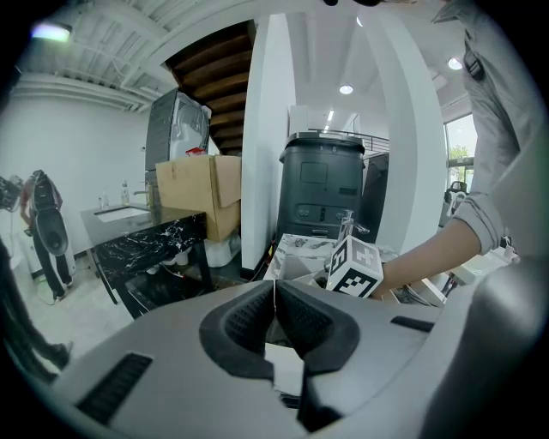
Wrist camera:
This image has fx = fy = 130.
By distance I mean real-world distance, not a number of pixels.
Distance (the point at 343,272, the point at 215,128):
2913 mm
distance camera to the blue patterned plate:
Blue patterned plate not visible
the white pillar at 268,129 camera distance:
866 mm
relative depth the dark grey bin at 322,192 wrt the point at 353,291:
613 mm
the brown cardboard box depth estimate:
606 mm
